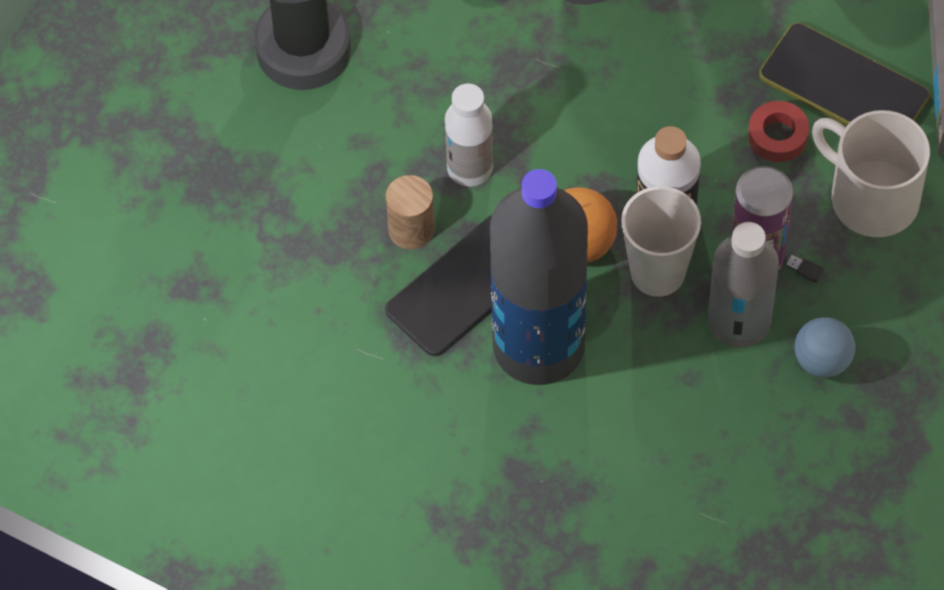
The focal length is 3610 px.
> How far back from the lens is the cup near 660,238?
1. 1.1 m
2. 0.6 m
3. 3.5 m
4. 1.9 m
3
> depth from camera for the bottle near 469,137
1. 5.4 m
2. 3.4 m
2
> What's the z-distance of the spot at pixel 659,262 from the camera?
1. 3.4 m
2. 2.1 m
1
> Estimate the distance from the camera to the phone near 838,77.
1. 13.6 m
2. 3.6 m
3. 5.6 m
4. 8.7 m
2
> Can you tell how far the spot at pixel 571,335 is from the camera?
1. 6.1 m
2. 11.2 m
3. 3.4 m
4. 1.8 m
3
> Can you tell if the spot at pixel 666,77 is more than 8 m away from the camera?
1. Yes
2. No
2
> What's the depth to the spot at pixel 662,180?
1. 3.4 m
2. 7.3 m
1
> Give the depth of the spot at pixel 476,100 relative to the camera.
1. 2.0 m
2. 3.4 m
2
